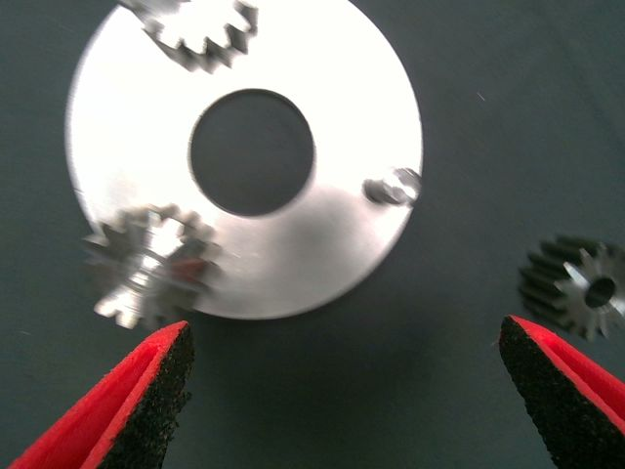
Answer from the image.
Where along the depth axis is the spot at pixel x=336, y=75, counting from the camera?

Around 14.9 centimetres.

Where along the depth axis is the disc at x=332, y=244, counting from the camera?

Around 16.2 centimetres.

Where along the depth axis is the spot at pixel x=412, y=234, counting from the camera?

Around 16.9 centimetres.

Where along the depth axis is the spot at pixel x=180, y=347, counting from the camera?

Around 9.1 centimetres.

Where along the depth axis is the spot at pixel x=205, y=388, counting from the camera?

Around 17.1 centimetres.

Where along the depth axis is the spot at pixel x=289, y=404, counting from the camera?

Around 17.7 centimetres.

